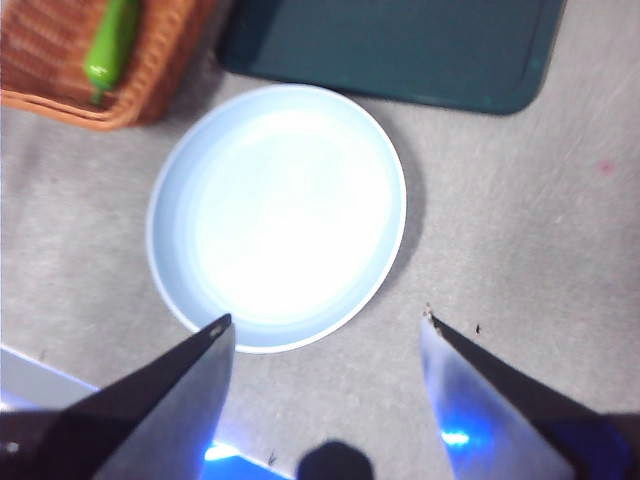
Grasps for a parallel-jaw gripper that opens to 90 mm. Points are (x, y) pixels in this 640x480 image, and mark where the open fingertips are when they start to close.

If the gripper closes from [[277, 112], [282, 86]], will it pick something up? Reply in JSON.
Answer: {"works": true}

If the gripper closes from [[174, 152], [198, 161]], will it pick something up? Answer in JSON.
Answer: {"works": true}

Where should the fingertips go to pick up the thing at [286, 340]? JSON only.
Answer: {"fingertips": [[333, 131], [358, 98]]}

